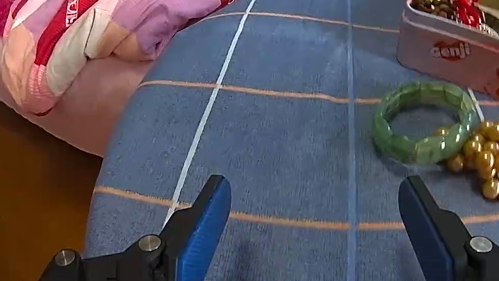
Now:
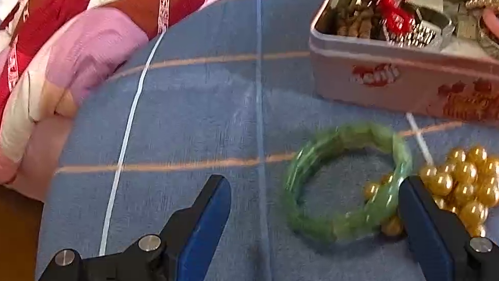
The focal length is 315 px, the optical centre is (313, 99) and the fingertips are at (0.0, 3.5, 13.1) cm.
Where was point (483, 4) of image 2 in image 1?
out of view
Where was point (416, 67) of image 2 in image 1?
[484, 48]
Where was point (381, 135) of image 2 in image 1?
[452, 94]
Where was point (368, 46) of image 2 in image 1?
[450, 25]
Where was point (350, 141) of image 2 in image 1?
[426, 96]
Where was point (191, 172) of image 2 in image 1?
[288, 99]
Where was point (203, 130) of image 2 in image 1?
[301, 70]
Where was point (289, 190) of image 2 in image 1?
[380, 118]
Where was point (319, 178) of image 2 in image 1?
[399, 119]
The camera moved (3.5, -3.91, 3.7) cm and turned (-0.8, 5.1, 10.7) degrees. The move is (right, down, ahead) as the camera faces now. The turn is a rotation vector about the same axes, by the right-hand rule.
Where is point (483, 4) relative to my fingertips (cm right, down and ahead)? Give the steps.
In image 1: out of view, so can't triangulate
Depth ≈ 23.2 cm
Right of the camera ≈ 14.6 cm
Down from the camera ≈ -8.2 cm
From the fingertips = (right, down, depth) − fingertips = (14.6, -8.2, 23.2) − (0.0, 3.5, 13.1) = (14.6, -11.7, 10.1) cm
Between the fingers? no
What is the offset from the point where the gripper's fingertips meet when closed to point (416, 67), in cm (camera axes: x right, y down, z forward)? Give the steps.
In image 1: (484, 48)
Lens distortion: too large to triangulate
Depth ≈ 16.3 cm
Right of the camera ≈ 5.6 cm
Down from the camera ≈ -1.8 cm
From the fingertips = (right, down, depth) − fingertips = (5.6, -1.8, 16.3) − (0.0, 3.5, 13.1) = (5.6, -5.3, 3.2) cm
Between the fingers? no
